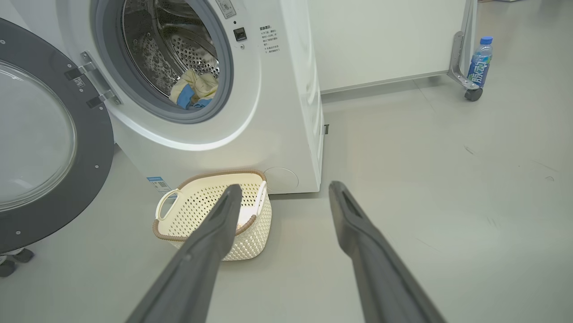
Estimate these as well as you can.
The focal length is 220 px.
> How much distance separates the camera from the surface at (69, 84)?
The range from the camera to the surface at (69, 84) is 498 mm.
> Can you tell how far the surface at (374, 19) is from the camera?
The camera is separated from the surface at (374, 19) by 939 mm.
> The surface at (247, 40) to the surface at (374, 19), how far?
The segment joining the surface at (247, 40) and the surface at (374, 19) has a length of 784 mm.
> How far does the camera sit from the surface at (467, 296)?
The surface at (467, 296) appears at a camera distance of 431 mm.
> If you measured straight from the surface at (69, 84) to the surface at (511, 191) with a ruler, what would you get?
The distance from the surface at (69, 84) to the surface at (511, 191) is 1151 mm.
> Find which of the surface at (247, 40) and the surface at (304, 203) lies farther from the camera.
Given the surface at (247, 40) and the surface at (304, 203), the farther one from the lens is the surface at (304, 203).
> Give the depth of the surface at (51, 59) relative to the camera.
From the viewpoint of this photo, the surface at (51, 59) is 464 mm away.
